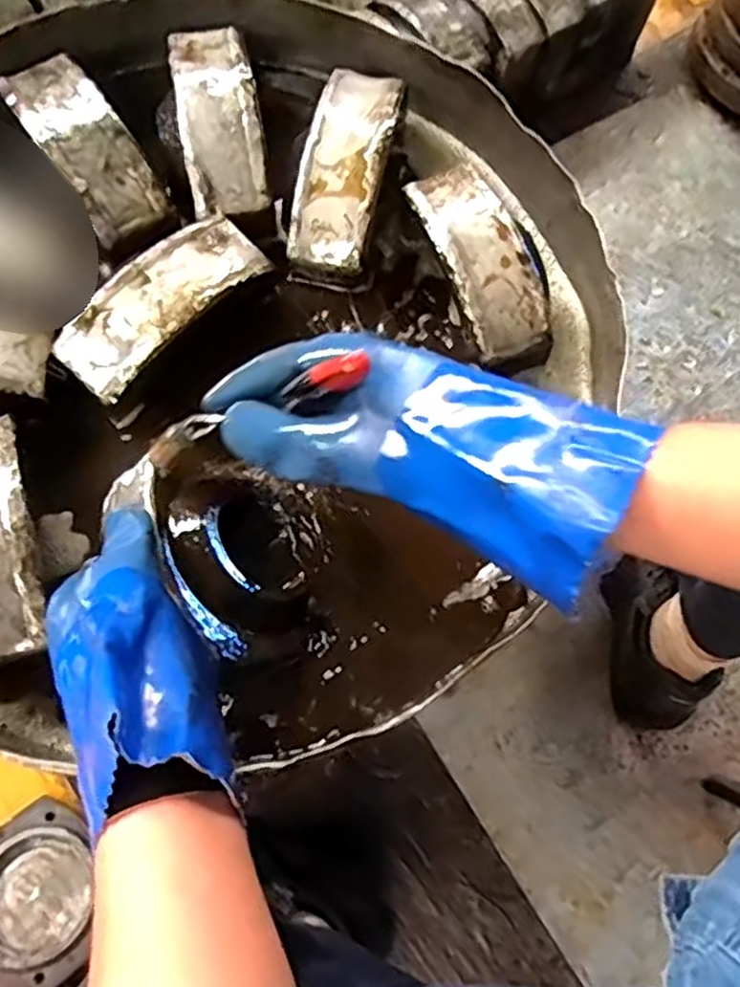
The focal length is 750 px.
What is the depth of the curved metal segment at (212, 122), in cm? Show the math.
Edges: (208, 29), (233, 216)
Real size ≈ 14.4 cm
Size in the image = √((233 − 208)² + (216 − 29)²) = 189 px
Distance = focal length × real size ÷ size in the image = 750 × 14.4 ÷ 189 = 57.1 cm
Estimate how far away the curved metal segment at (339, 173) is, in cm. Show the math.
Edges: (366, 76), (315, 275)
Real size ≈ 15.8 cm
Size in the image = √((366 − 315)² + (275 − 76)²) = 205 px
Distance = focal length × real size ÷ size in the image = 750 × 15.8 ÷ 205 = 57.8 cm
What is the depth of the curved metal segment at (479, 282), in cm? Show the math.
Edges: (446, 169), (535, 366)
Real size ≈ 16.2 cm
Size in the image = √((535 − 446)² + (366 − 169)²) = 216 px
Distance = focal length × real size ÷ size in the image = 750 × 16.2 ÷ 216 = 56.2 cm
